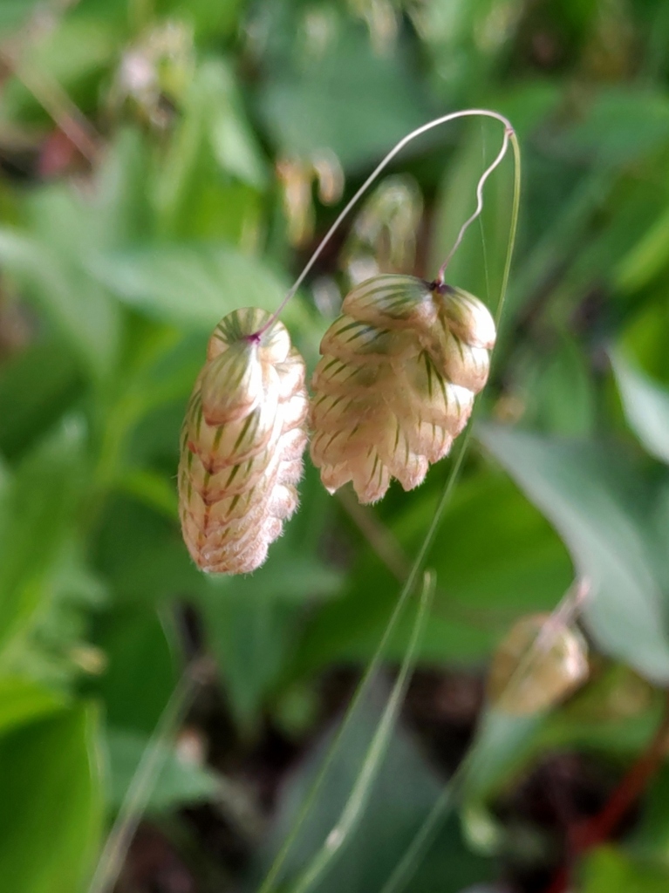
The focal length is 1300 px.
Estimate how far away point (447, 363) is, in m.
0.080
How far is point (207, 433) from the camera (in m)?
0.078
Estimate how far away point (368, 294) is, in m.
0.080
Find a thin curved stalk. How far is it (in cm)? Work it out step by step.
Position in the image: (380, 168)
Endpoints: (255, 334), (504, 116)
Size in the image = √((504 − 255)² + (334 − 116)²) = 331 px
Actual size ≈ 2.0 cm
Depth = focal length × actual size / size in the image = 1300 × 2.0 / 331 = 7.9 cm
